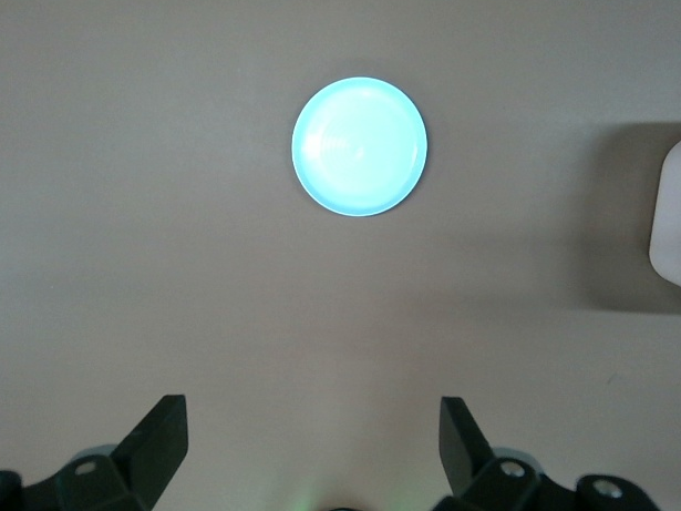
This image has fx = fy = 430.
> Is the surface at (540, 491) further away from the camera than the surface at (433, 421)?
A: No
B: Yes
A
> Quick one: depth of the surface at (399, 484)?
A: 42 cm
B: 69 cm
B
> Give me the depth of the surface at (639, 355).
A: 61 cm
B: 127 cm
A
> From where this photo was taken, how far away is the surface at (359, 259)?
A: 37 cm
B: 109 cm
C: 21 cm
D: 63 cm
D
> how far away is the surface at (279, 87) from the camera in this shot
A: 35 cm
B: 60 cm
B
